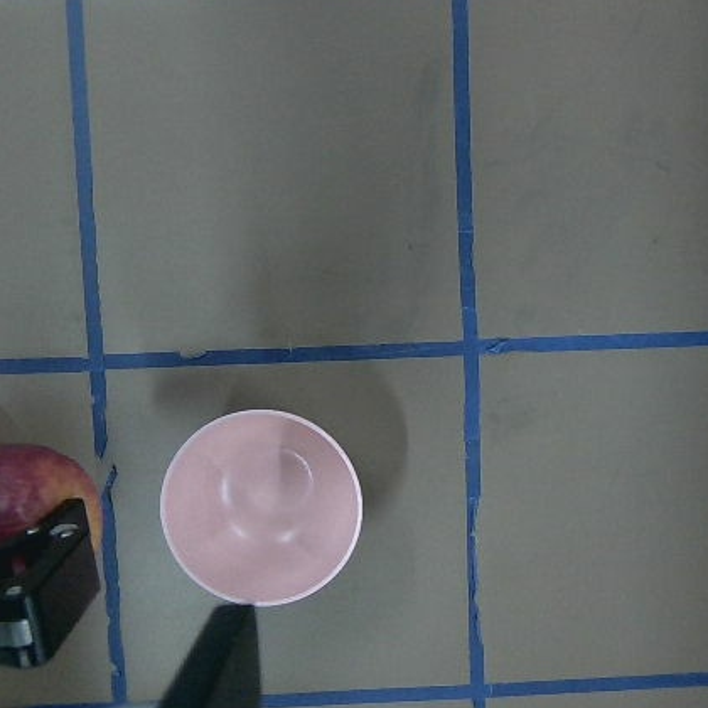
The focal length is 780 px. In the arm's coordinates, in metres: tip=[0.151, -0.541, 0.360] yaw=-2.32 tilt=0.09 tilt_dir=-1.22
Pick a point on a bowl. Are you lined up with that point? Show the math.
Bowl: at (258, 494)
Spot straight below the gripper: (435, 410)
Error right in the image ≈ -0.119 m
Error up in the image ≈ -0.053 m
Image right, in the arm's axes = (cos(yaw), sin(yaw)) = (cos(-2.32), sin(-2.32)) = (-0.681, -0.732)
Image up, in the arm's axes = (-sin(yaw), cos(yaw)) = (0.732, -0.681)
Move = error right × image right + error up × image up = -0.119 × (-0.681, -0.732) + (-0.053) × (0.732, -0.681) = (0.042, 0.123) m
Goal = tip + move = (0.151, -0.541) + (0.042, 0.123) = (0.193, -0.418) m
Distance to move = √(0.042² + 0.123²) = 0.130 m
Lined up (within 0.02 m)? 0.130 ≥ 0.02, so no
